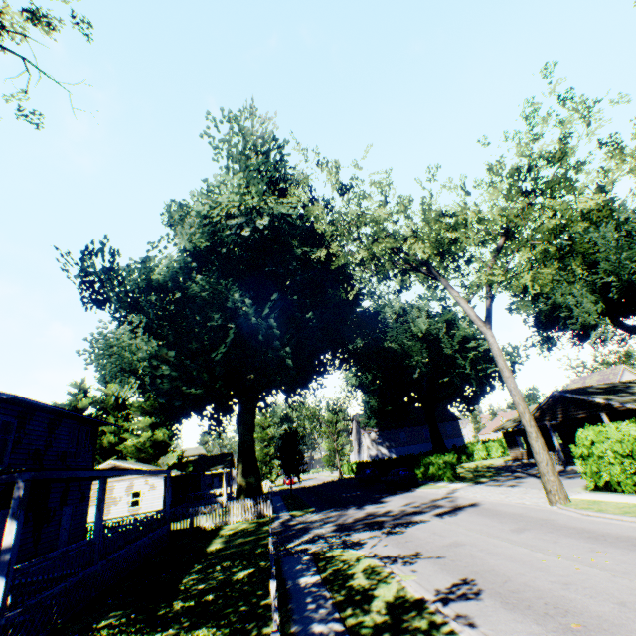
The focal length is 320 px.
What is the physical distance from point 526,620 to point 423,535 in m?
7.68

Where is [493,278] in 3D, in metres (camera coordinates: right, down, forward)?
(9.62, -2.15, 17.44)

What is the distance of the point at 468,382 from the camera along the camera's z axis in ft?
172

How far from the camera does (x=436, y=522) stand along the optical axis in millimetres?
15281

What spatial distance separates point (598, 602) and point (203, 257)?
23.1 metres

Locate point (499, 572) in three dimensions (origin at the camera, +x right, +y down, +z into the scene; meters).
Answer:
(4.99, 7.01, 8.74)

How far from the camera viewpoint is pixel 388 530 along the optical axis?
50.0 ft

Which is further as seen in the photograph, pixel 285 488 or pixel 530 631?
pixel 285 488

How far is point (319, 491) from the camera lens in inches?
1577

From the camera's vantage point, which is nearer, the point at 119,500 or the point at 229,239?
the point at 229,239

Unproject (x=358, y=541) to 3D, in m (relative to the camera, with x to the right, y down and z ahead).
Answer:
(1.79, 9.94, 14.17)

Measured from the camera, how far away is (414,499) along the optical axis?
2266 cm

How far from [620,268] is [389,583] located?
29.1m

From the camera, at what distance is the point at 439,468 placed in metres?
30.7

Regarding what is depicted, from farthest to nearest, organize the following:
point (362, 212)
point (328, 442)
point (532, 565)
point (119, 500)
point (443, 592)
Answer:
point (328, 442) > point (119, 500) > point (362, 212) > point (532, 565) > point (443, 592)

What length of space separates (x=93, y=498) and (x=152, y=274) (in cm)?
2646

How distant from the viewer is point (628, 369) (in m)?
58.0

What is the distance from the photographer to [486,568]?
30.0 ft

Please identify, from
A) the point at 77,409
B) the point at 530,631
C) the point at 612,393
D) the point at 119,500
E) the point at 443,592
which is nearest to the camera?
the point at 530,631

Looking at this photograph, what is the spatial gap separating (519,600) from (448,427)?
6800 cm

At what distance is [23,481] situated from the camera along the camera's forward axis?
352 inches

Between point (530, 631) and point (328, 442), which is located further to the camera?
point (328, 442)

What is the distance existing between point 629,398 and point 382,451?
44743 millimetres
